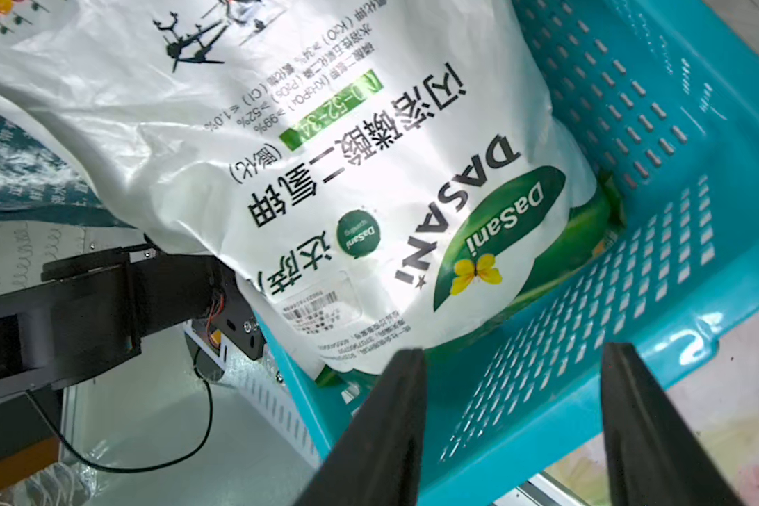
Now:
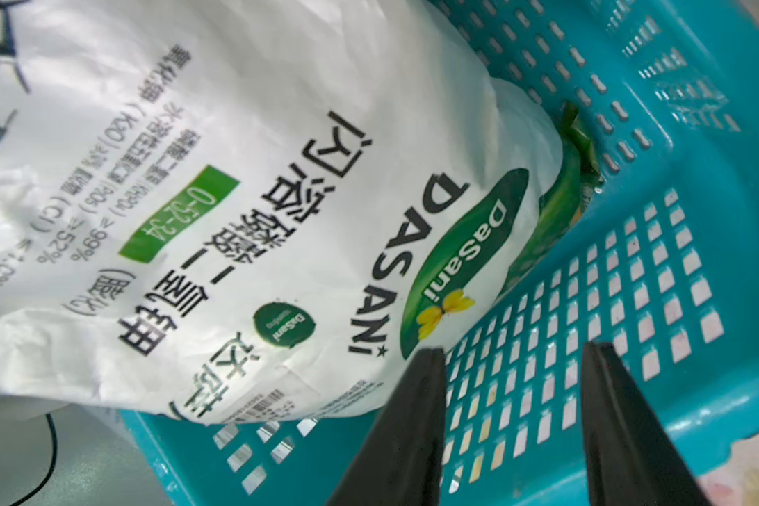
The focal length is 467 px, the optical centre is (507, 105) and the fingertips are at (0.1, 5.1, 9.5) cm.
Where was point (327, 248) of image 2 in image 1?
[415, 162]
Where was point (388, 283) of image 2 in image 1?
[446, 210]
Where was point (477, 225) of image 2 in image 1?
[519, 196]
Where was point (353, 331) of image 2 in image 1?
[406, 252]
